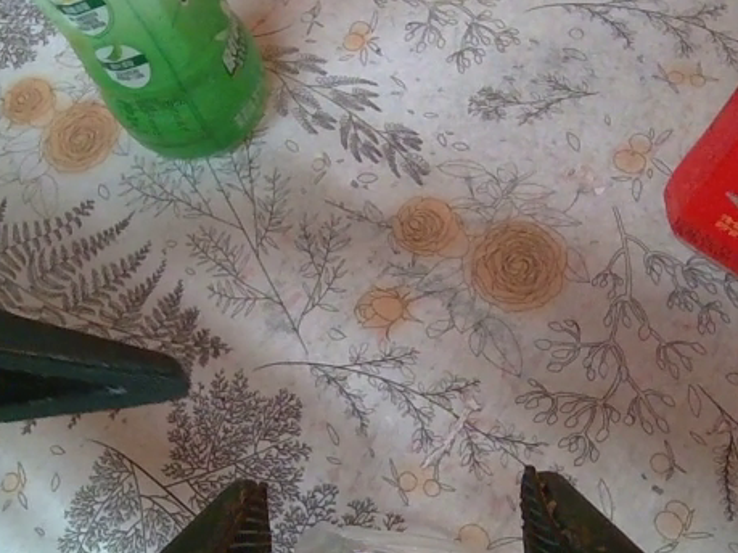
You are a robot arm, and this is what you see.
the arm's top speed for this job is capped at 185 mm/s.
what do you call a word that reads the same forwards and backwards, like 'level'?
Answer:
a word like that is called a palindrome.
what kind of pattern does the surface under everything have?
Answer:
it has orange-tan flowers and dark line-drawn leaves and sprigs on a pale background.
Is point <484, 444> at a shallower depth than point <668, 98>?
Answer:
Yes.
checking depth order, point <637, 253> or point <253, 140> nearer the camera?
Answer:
Point <637, 253>.
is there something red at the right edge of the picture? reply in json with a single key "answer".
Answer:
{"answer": "yes"}
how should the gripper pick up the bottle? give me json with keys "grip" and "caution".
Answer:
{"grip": "close the jaws around the sides of its body", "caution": "squeeze gently and lift slowly in case it's full or slippery"}
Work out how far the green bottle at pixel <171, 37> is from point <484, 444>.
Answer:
7.3 in.
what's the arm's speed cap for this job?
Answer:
the arm is capped at 185 mm/s.
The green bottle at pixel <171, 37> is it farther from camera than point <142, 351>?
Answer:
Yes.
